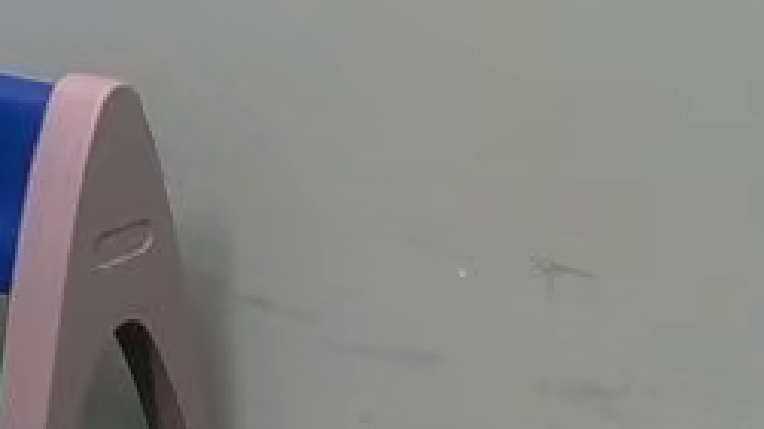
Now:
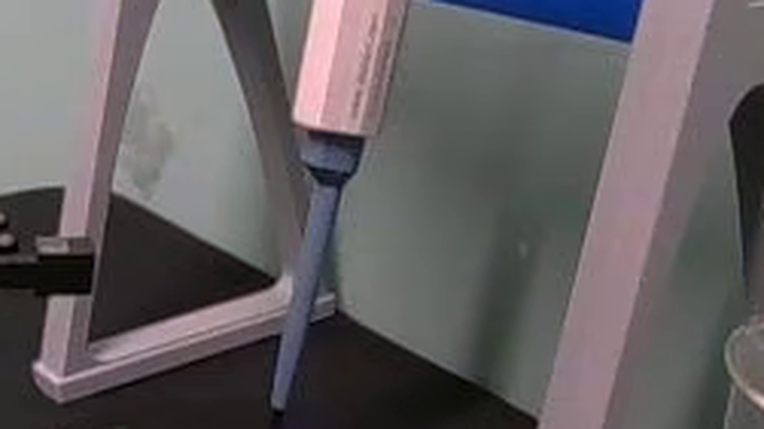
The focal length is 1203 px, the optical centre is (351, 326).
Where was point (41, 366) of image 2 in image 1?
out of view
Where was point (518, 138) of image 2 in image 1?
out of view
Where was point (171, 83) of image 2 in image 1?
out of view
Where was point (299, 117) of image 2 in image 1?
out of view
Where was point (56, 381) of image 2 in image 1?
out of view
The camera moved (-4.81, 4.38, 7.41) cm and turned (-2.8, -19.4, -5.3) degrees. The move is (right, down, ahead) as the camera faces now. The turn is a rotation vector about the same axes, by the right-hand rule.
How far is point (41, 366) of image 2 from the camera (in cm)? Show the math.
Same point in image 1: out of view, so can't triangulate
Depth ~ 55.9 cm
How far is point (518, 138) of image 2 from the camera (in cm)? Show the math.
Same point in image 1: out of view, so can't triangulate
Depth ~ 51.9 cm
